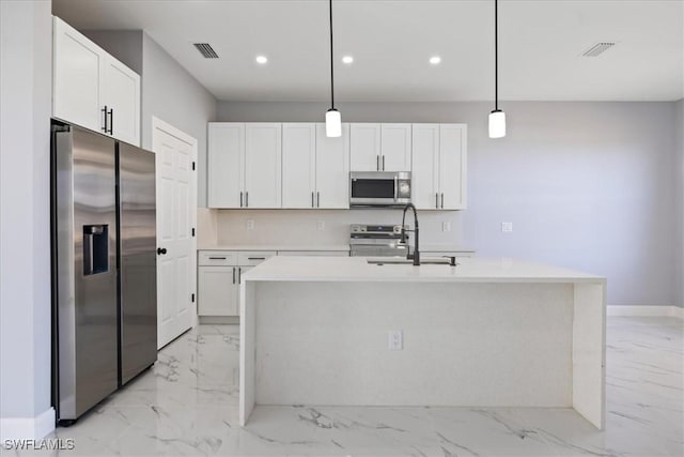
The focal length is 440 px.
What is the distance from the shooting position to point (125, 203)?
9.23 ft

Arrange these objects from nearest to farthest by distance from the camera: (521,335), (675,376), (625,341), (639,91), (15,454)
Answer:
(15,454) < (521,335) < (675,376) < (625,341) < (639,91)

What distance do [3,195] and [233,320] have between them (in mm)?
2902

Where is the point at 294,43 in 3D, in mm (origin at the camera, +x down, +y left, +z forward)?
(-1524, 392, 3652)

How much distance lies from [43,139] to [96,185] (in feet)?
1.14

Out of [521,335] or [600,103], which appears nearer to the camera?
[521,335]

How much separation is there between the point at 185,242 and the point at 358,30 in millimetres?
2505

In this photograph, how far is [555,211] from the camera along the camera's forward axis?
212 inches

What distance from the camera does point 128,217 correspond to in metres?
2.86

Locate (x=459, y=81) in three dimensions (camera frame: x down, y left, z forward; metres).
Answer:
(-1.52, -1.22, 4.60)

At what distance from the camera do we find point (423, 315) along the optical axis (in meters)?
2.67

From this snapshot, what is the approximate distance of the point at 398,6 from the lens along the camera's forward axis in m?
3.03

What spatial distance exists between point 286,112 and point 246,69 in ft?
3.70

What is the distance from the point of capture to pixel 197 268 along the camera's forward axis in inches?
183

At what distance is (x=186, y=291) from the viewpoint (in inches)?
172

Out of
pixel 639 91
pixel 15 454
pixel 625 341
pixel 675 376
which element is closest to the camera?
pixel 15 454

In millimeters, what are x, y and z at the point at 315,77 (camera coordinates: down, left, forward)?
(-1529, 266, 4496)

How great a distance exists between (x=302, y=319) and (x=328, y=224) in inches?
109

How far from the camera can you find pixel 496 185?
539 centimetres

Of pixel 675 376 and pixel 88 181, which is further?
pixel 675 376

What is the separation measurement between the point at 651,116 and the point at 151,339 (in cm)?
594

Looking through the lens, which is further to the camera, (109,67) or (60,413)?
(109,67)

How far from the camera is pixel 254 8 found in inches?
120
